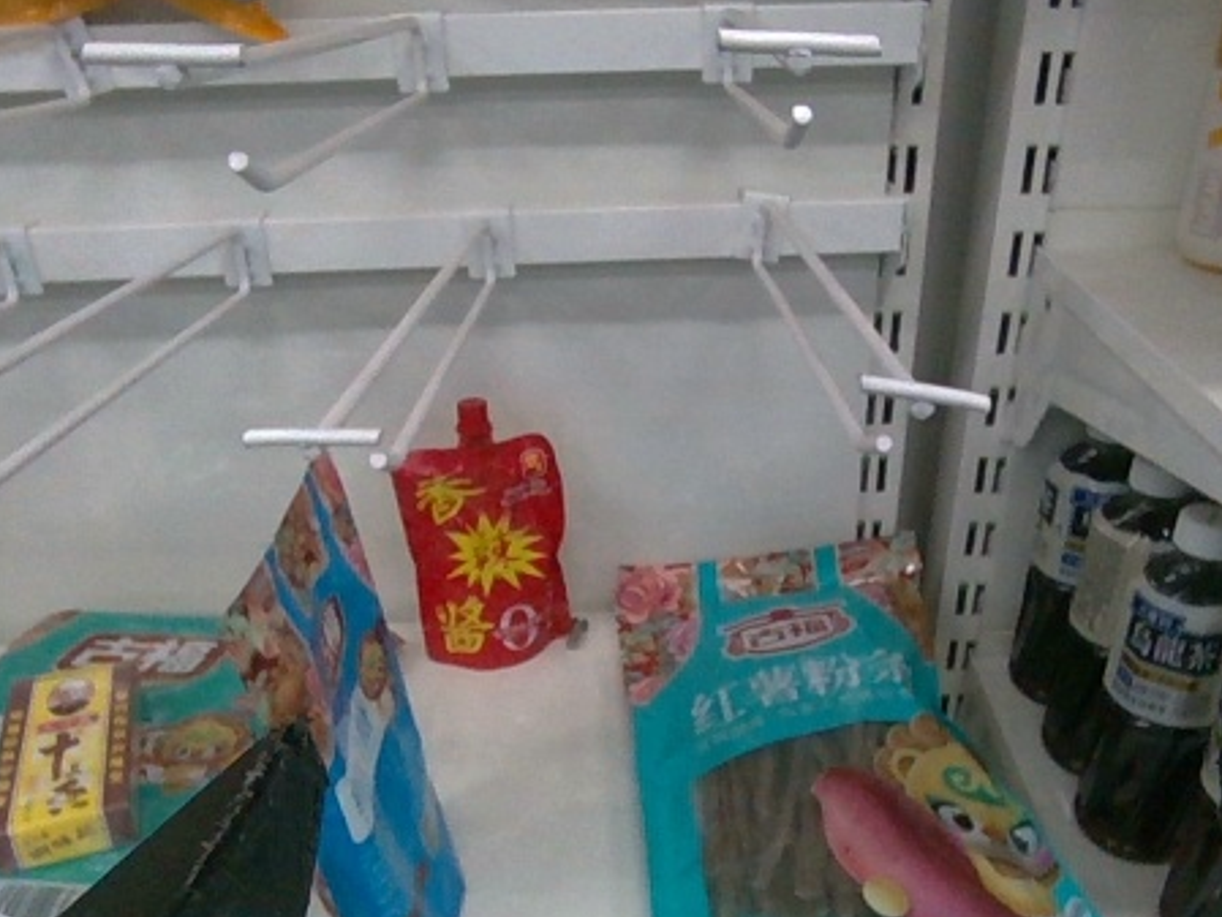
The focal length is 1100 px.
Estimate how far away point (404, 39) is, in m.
0.537
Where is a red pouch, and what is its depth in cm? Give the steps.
Location: (483, 499)
Edge pixels: (409, 547), (564, 517)
Apparent size = sqrt((564 - 409)^2 + (547 - 517)^2) = 158 px
Real size: about 9.5 cm
Depth = focal length * real size / apparent size = 1100 * 9.5 / 158 = 66.1 cm
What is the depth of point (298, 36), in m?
0.525
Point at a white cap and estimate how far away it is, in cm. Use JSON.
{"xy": [1207, 531], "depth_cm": 53.3}
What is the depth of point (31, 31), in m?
0.520
